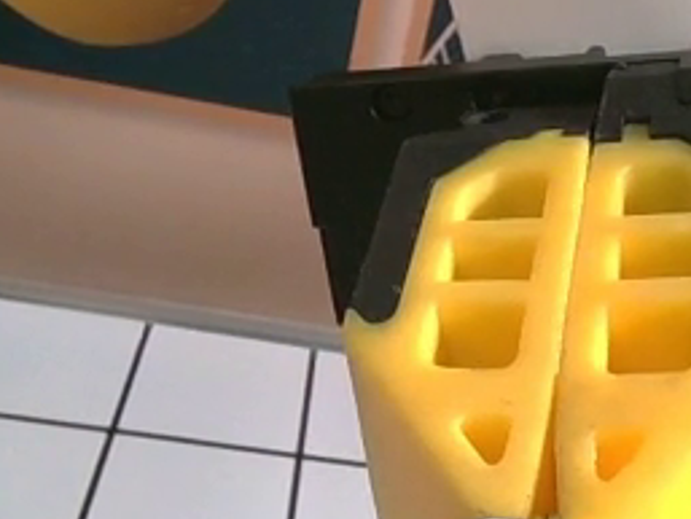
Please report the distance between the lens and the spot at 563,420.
10.3 centimetres
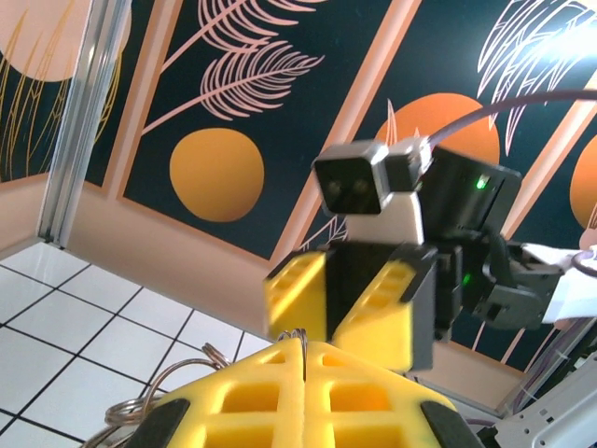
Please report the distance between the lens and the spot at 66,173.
67.2 centimetres
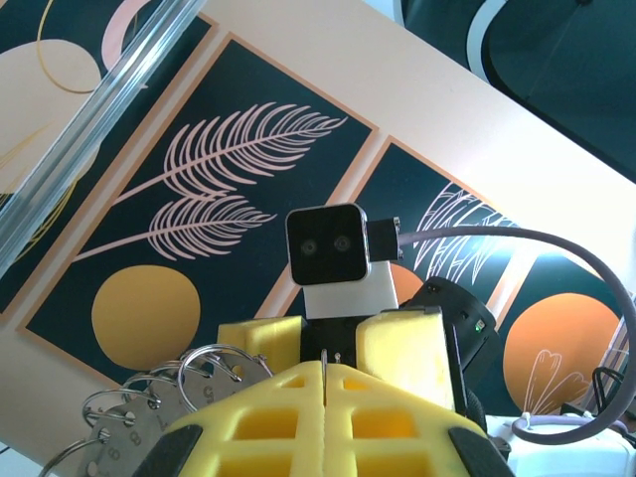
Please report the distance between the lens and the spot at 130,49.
66.2 centimetres
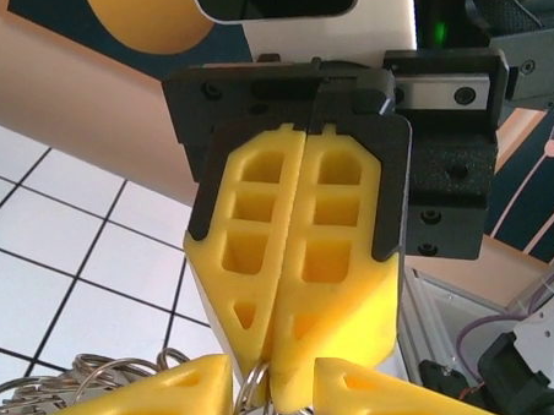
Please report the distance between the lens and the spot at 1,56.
62.1 centimetres
